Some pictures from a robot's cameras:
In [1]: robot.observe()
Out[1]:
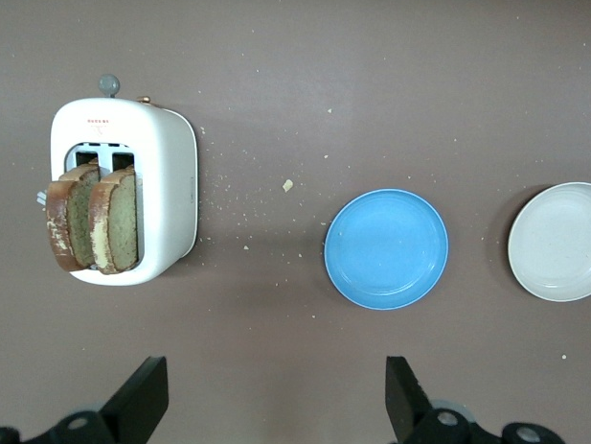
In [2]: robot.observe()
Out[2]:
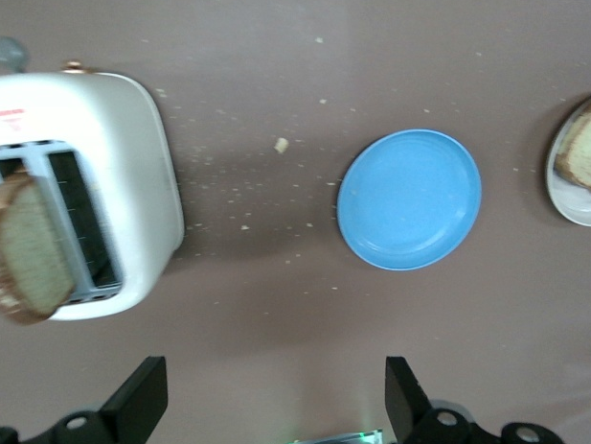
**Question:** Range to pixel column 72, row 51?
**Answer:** ~42.0 centimeters

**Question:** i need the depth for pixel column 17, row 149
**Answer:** ~30.4 centimeters

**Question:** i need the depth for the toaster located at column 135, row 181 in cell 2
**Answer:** ~34.2 centimeters

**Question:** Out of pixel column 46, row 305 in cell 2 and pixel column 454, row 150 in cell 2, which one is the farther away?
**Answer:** pixel column 454, row 150 in cell 2

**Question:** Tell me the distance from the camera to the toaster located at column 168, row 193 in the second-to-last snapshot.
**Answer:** ~45.4 centimeters

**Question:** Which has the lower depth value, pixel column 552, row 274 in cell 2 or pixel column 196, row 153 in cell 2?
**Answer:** pixel column 196, row 153 in cell 2

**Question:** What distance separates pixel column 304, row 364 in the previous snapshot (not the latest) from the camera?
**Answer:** ~64.8 centimeters

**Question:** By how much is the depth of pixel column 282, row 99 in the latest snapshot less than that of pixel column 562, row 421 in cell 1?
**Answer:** 20.9 centimeters

